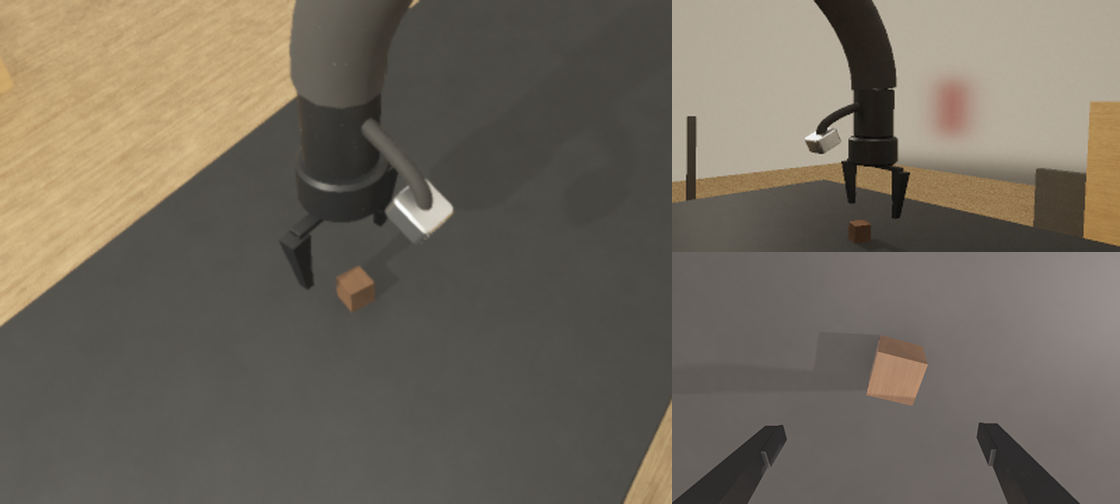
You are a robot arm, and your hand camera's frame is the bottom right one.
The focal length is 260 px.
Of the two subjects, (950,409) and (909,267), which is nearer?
(909,267)

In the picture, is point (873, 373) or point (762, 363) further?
point (762, 363)

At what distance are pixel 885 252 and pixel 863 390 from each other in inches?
3.45

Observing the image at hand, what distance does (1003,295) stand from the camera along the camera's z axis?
149 mm

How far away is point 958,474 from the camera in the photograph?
217 millimetres

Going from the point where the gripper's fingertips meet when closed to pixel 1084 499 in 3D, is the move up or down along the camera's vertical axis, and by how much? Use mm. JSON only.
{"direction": "down", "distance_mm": 83}

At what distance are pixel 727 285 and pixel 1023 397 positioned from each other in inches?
7.89

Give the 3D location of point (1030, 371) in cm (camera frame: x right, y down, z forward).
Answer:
(9.0, -0.4, 17.2)

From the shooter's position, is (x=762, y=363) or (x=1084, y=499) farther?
(x=1084, y=499)

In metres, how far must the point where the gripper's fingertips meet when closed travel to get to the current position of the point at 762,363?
0.094

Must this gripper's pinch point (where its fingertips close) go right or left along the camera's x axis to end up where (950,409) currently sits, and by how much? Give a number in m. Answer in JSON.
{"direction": "right", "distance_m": 0.048}

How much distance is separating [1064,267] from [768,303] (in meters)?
0.169

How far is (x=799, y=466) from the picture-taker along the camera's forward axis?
21.2cm

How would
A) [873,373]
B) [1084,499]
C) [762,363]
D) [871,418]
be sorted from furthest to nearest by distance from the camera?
1. [1084,499]
2. [871,418]
3. [762,363]
4. [873,373]

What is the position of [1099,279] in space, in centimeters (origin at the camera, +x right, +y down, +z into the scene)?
(11.5, -5.6, 14.5)

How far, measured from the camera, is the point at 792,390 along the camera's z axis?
17.8 cm

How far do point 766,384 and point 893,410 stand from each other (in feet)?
0.294

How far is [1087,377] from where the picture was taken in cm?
17.5

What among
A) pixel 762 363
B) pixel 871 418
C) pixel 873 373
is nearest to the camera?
pixel 873 373

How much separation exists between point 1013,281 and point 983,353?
4.5 centimetres

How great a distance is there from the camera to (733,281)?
144 millimetres

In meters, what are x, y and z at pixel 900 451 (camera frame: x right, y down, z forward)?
(0.004, 0.058, 0.205)

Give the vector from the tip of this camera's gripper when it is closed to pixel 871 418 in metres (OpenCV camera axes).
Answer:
(-0.010, 0.002, 0.055)

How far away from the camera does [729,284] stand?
0.476 feet

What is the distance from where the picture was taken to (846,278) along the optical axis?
14.4cm

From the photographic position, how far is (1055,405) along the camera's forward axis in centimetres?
18.5

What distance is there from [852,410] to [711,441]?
0.115m
